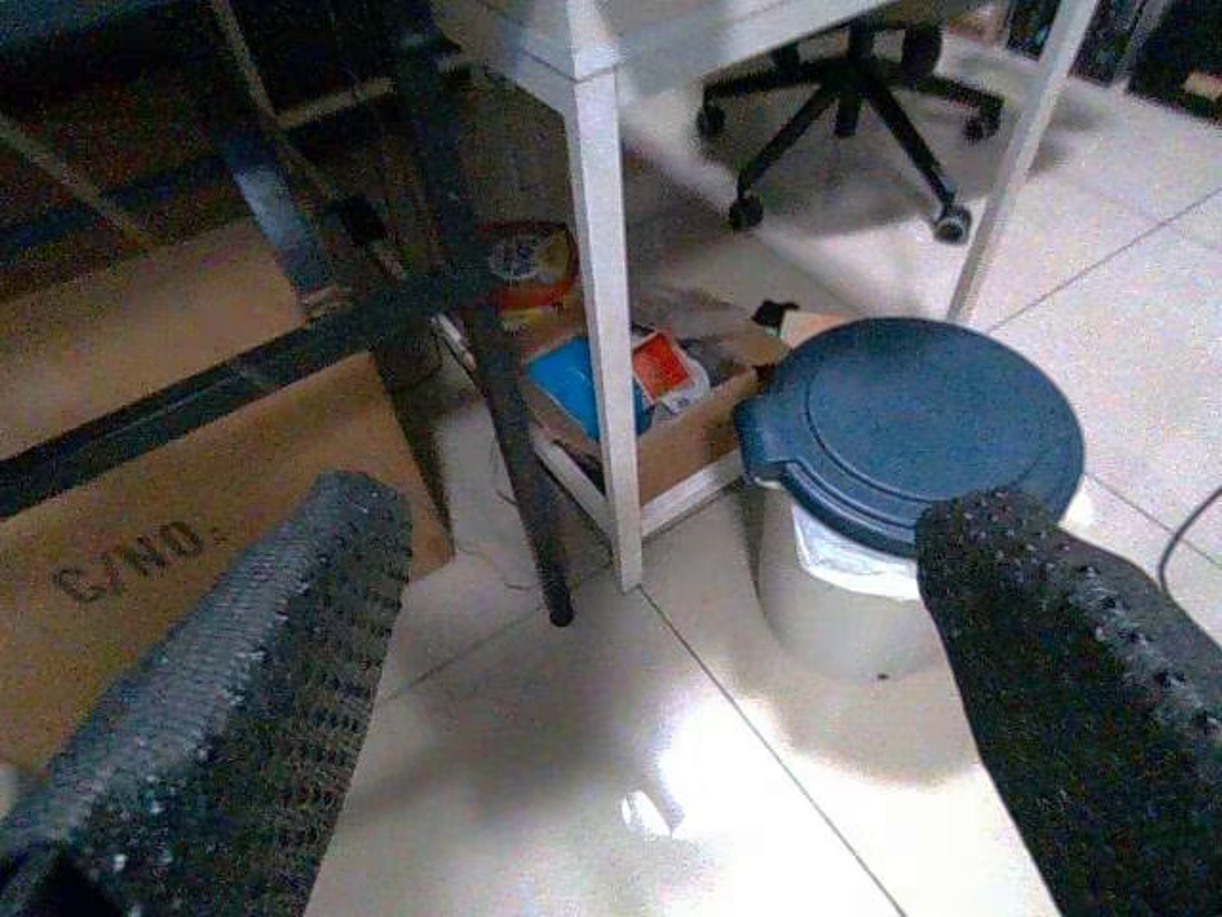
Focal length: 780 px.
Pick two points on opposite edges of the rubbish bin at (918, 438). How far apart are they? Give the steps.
Real size ≈ 36.6 cm
Edge pixels: (768, 613), (1000, 344)
Size in pixels = √((1000 − 768)² + (613 − 344)²) = 355 px
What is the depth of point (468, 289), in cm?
55.2
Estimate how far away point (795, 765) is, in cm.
81.1
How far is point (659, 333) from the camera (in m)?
0.918
